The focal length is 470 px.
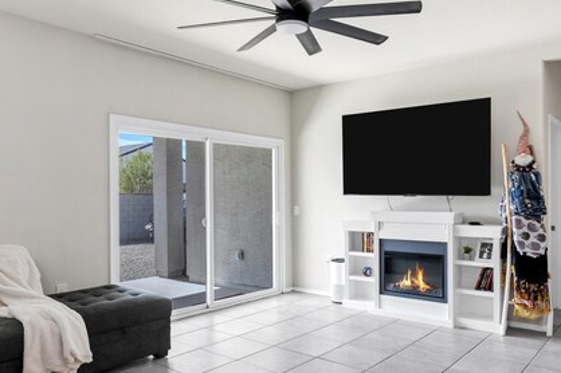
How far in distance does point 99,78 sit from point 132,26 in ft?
2.12

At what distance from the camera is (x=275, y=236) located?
634 cm

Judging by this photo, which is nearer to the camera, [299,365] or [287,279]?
[299,365]

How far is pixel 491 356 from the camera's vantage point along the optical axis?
387cm

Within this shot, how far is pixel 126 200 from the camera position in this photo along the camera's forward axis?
4.63 m

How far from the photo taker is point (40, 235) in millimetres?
3886

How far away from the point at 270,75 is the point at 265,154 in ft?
3.56

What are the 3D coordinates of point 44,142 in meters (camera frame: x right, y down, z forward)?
(-1.97, -0.36, 3.95)

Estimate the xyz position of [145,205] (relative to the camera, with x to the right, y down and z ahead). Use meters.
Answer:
(-1.37, 0.20, 4.79)

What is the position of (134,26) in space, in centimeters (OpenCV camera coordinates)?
(-123, -135, 400)

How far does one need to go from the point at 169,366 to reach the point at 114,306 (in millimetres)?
645

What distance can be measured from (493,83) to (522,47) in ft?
1.39

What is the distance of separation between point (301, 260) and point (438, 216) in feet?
7.22

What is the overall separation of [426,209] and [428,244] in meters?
0.49

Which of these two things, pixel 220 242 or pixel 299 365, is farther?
pixel 220 242

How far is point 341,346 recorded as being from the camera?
4098 millimetres

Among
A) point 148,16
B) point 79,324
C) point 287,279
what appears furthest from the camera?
point 287,279

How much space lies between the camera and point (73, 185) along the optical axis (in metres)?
4.13

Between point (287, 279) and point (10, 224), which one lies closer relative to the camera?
point (10, 224)

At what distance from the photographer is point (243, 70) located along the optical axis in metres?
5.46

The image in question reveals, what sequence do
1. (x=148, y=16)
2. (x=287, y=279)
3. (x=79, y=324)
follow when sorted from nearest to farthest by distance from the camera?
(x=79, y=324)
(x=148, y=16)
(x=287, y=279)

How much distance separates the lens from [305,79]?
594cm

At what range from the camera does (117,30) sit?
4100 mm
